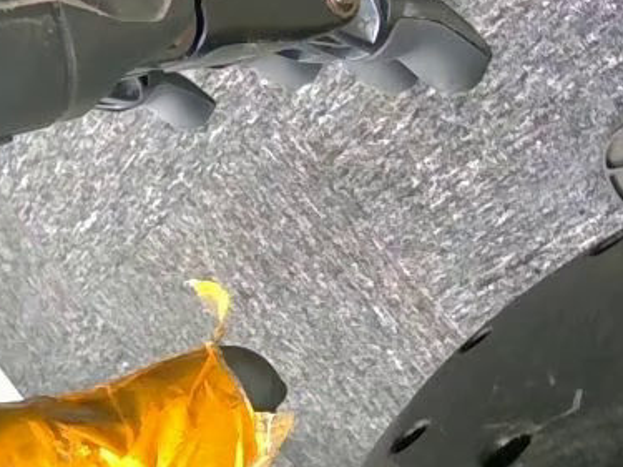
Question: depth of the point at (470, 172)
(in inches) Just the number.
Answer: 27.5

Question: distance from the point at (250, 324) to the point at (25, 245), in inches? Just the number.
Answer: 17.7

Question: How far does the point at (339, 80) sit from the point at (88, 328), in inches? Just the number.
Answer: 26.2

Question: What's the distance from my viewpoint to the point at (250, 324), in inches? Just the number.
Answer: 37.8

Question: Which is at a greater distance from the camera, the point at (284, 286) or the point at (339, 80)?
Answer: point at (284, 286)

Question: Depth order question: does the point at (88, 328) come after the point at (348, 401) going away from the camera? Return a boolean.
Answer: True

